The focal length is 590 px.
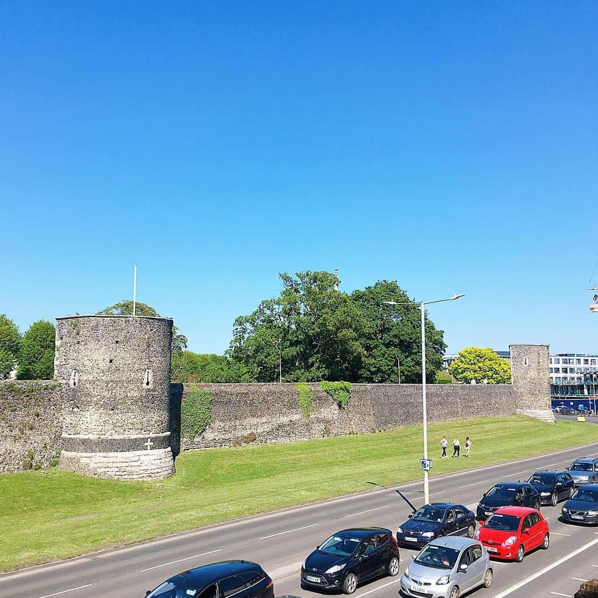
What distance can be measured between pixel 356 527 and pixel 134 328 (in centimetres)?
1972

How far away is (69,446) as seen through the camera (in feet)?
121

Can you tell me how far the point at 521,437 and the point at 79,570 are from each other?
181 ft

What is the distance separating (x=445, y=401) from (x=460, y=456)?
22.3m

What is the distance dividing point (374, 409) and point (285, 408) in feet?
42.6

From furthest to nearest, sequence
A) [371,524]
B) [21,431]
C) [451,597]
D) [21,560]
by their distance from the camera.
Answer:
[21,431] → [371,524] → [21,560] → [451,597]

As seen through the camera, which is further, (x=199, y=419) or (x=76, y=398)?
(x=199, y=419)

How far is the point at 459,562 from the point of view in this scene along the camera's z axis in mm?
17614

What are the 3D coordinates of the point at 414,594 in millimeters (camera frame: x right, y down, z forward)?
(3314, 8530, 17128)

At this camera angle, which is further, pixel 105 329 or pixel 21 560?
pixel 105 329

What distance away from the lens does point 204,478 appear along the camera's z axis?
39279mm

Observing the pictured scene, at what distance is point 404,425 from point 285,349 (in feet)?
54.2

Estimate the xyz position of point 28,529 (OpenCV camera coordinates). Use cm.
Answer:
(-1200, 1026, 2628)

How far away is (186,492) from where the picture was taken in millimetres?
35586

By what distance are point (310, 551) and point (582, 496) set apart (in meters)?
14.3

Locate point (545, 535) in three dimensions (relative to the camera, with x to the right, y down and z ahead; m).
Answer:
(9.45, 9.06, 22.79)

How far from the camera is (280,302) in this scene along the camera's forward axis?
7212 cm

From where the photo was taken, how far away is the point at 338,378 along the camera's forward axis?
2871 inches

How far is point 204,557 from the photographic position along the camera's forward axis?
70.3 ft

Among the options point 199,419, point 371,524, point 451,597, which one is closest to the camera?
point 451,597

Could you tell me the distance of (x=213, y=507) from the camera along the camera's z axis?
30.7 m

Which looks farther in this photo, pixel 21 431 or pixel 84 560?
pixel 21 431

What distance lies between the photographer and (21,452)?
35.9 m
